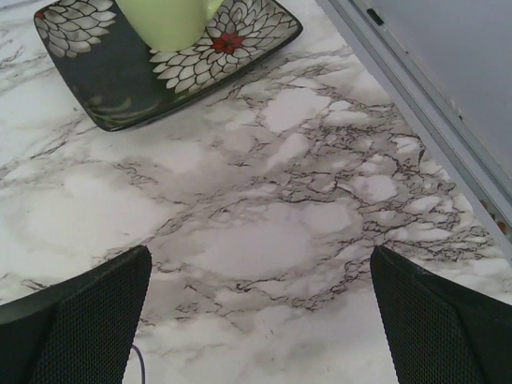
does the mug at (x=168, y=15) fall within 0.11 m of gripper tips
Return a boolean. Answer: false
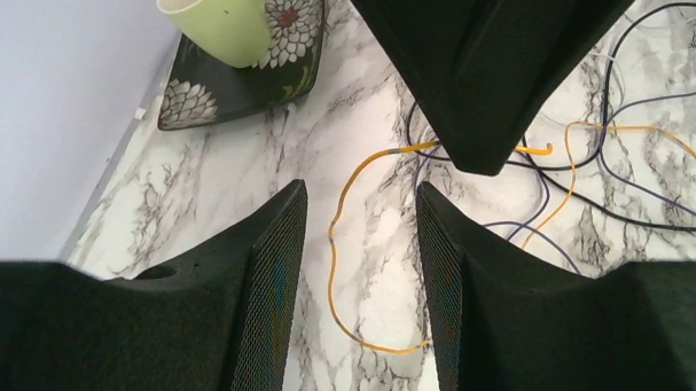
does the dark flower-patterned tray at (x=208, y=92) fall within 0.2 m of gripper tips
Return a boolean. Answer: false
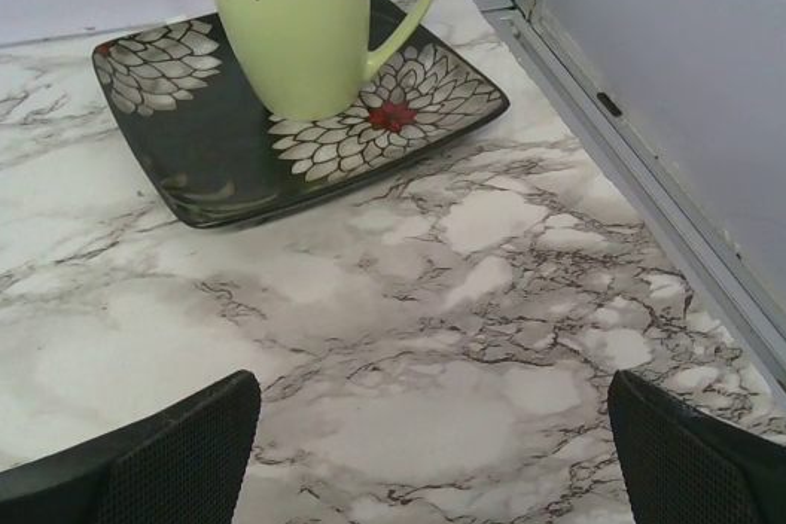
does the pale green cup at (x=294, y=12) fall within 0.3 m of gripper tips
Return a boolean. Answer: true
